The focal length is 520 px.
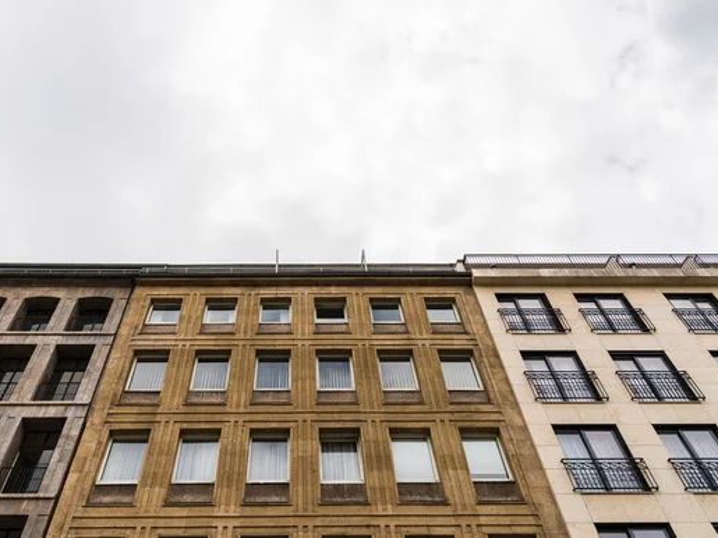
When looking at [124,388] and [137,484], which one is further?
[124,388]

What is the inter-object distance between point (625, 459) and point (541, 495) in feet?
10.5

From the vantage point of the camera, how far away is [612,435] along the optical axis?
58.7 ft

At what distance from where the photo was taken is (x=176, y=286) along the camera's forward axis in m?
23.8

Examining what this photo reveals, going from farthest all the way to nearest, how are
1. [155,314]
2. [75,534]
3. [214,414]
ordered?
[155,314], [214,414], [75,534]

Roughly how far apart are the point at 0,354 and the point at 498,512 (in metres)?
19.5

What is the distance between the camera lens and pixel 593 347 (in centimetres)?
2091

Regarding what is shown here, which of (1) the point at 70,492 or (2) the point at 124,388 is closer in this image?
(1) the point at 70,492

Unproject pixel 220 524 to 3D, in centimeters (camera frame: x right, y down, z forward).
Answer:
(-402, 745, 1514)

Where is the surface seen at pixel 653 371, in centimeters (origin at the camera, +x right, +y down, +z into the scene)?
(1117, 390, 2010)

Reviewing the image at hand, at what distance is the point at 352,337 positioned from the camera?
21.5 m

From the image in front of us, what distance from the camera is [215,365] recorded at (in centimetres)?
2044

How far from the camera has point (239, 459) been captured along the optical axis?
16844 millimetres

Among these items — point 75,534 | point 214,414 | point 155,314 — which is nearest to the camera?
point 75,534

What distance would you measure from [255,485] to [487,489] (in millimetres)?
7233

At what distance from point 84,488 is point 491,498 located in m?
12.5

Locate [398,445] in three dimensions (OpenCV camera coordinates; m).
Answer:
(1.33, 6.04, 17.90)

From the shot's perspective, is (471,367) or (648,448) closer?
(648,448)

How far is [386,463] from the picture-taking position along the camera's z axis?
1696 centimetres

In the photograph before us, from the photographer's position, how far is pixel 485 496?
16.2 m

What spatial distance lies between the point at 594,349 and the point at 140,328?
1847 cm

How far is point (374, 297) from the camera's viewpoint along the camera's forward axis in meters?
23.8

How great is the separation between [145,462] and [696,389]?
19.4 meters
